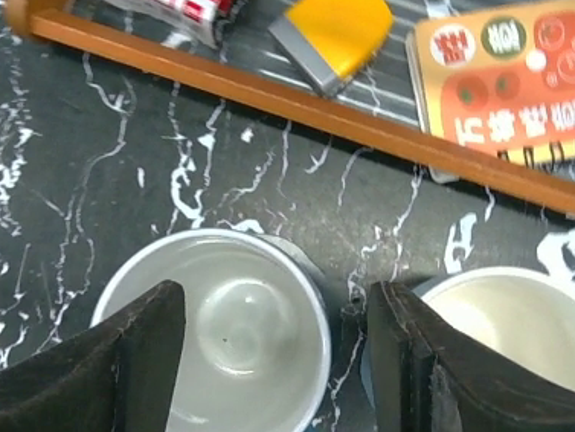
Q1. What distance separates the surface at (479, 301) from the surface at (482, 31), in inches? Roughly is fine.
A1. 6 in

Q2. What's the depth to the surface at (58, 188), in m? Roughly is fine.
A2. 0.32 m

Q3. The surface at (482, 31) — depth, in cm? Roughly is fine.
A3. 30 cm

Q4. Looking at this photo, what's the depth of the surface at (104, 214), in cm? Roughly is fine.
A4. 32 cm

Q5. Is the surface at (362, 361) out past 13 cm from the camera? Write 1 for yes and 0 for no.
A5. 1

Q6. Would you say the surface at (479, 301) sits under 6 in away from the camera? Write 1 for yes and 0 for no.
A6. 0

